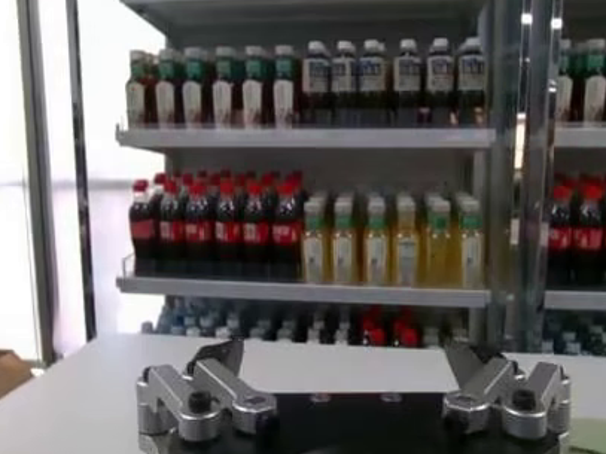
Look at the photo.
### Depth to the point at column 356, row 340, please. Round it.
125 cm

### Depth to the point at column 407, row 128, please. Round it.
113 cm

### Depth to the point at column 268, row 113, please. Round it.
118 cm

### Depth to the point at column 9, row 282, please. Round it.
210 cm

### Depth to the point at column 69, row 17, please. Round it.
106 cm

